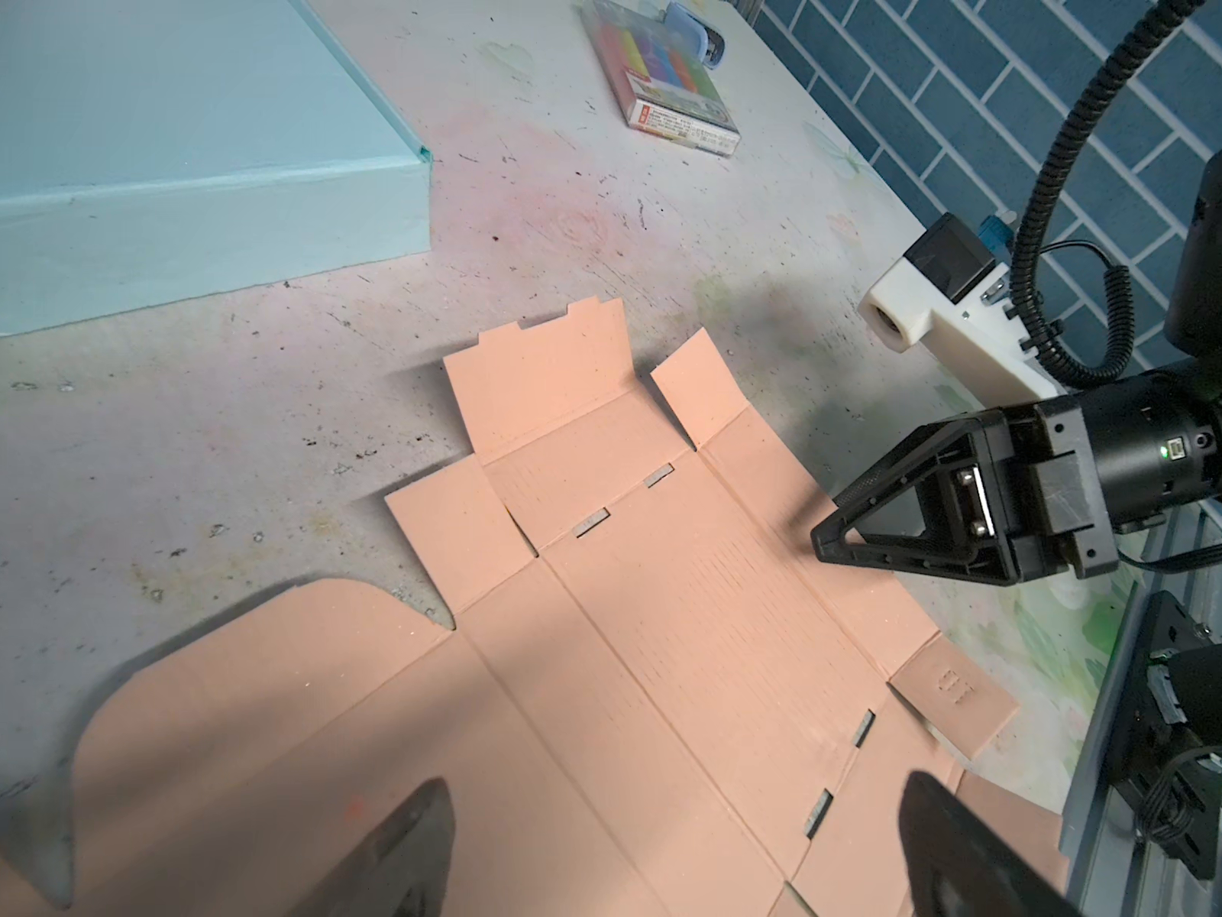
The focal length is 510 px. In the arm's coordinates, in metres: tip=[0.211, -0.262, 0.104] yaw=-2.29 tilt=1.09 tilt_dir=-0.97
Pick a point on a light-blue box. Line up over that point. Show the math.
Light-blue box: at (185, 150)
Spot straight below the gripper: (539, 823)
Gap right in the image ≈ -0.155 m
Gap up in the image ≈ 0.185 m
Image right, in the arm's axes = (cos(yaw), sin(yaw)) = (cos(-2.29), sin(-2.29)) = (-0.659, -0.752)
Image up, in the arm's axes = (-sin(yaw), cos(yaw)) = (0.752, -0.659)
Move = gap right * image right + gap up * image up = -0.155 * (-0.659, -0.752) + 0.185 * (0.752, -0.659) = (0.241, -0.005) m
New position = tip + move = (0.211, -0.262) + (0.241, -0.005) = (0.452, -0.267) m
Distance to move = sqrt(0.241^2 + (-0.005)^2) = 0.241 m
Lined up to begin with (within 0.02 m)? 0.241 >= 0.02, so no
